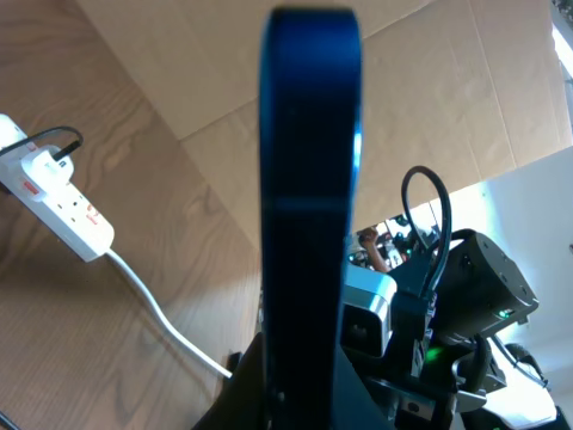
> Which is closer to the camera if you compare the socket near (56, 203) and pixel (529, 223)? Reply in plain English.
That would be the socket near (56, 203).
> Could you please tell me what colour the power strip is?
The power strip is white.
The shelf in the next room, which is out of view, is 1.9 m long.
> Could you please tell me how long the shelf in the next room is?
The shelf in the next room is 1.9 m long.
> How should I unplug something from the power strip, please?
Please switch it off first if you can, then grip the plug itself with dry hands and pull it straight out rather than tugging on the cable.
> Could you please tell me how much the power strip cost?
I'm sorry, but I can't tell what the power strip cost from a photo.
